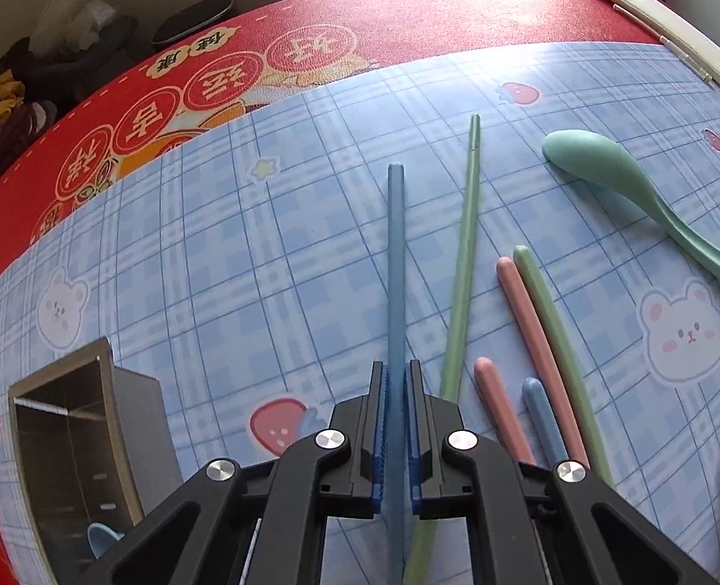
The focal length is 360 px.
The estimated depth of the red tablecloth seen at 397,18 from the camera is 231 mm.
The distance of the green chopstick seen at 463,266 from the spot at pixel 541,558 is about 116 mm.
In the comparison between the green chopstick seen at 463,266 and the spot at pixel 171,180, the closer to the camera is the green chopstick seen at 463,266.
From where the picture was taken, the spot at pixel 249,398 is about 135 mm away.
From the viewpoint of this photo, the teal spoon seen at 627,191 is 134 mm away.
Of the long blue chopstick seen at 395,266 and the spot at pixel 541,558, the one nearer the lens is the spot at pixel 541,558.
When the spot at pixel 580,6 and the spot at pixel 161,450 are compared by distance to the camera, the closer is the spot at pixel 161,450.
